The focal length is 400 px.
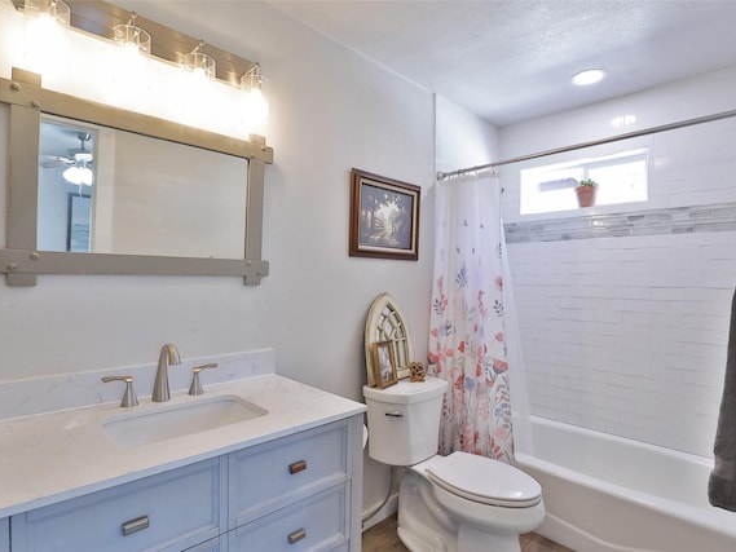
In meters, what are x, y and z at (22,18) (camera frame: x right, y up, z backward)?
(-0.99, 0.74, -1.15)

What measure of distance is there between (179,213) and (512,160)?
5.83ft

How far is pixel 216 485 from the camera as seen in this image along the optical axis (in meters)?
1.00

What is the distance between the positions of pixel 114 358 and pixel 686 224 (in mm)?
2813

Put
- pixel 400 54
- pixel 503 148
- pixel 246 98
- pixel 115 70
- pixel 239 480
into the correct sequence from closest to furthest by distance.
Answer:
pixel 239 480, pixel 115 70, pixel 246 98, pixel 400 54, pixel 503 148

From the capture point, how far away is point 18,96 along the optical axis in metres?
1.11

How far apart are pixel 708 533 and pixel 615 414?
92cm

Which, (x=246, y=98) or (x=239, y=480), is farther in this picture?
(x=246, y=98)

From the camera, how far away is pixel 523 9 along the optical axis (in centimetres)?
168

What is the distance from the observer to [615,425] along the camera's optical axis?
248cm

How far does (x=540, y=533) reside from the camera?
6.81 feet

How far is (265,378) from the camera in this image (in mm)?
1622

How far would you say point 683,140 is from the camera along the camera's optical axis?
89.3 inches

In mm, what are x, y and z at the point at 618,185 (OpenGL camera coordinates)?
(1607, 581, -2594)

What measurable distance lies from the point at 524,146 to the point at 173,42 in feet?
7.77

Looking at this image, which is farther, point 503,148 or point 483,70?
point 503,148

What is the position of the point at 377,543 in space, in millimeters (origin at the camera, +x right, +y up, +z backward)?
(44, -1317, -1981)

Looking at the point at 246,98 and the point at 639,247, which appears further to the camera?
the point at 639,247

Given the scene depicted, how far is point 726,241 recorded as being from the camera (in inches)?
84.0

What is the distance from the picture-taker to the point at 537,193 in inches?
116

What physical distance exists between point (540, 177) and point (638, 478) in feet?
6.54

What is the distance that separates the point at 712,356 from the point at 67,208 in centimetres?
297

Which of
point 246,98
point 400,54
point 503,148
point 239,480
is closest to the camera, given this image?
point 239,480
